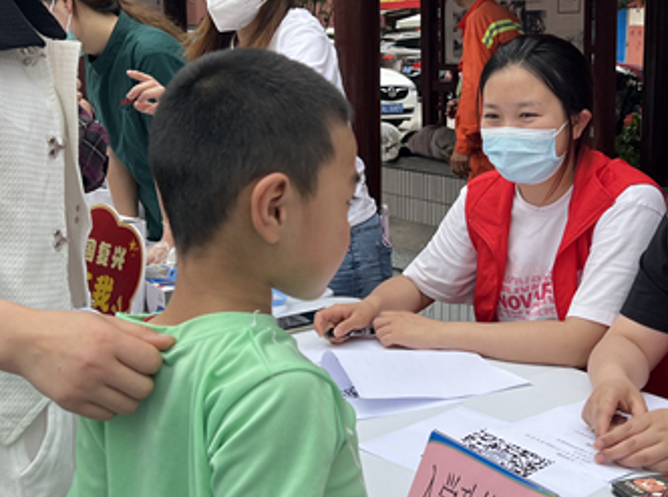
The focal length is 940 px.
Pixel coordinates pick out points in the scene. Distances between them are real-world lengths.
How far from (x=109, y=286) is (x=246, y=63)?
149cm

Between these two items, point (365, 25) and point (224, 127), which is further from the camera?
point (365, 25)

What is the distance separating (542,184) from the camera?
229 centimetres

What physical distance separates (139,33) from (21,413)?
2.04 metres

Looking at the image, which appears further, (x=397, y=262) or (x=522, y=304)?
(x=397, y=262)

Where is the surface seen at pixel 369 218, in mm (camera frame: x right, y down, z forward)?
(111, -95, 2886)

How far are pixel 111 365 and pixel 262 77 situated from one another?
12.0 inches

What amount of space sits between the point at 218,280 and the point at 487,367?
3.59 feet

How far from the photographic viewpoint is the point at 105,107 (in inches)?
122

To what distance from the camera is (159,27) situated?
3.26 metres

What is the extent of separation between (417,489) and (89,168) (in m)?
1.48

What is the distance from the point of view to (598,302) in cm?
204

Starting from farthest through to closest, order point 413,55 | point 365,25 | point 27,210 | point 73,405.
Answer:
point 413,55, point 365,25, point 27,210, point 73,405

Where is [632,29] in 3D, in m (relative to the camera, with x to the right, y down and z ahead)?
(7.90, -5.80, 23.87)

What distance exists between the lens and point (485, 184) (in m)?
2.40

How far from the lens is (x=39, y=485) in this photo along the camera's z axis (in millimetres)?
1127

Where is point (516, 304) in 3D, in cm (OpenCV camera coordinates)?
(46, 14, 233)

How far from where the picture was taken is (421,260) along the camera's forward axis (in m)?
2.42

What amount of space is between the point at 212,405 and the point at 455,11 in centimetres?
558

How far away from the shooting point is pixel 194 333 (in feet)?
2.97

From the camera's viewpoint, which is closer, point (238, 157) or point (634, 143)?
point (238, 157)

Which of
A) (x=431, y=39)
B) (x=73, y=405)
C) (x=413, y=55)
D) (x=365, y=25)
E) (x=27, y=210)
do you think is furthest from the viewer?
(x=413, y=55)

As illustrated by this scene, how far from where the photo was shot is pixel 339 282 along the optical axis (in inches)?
113
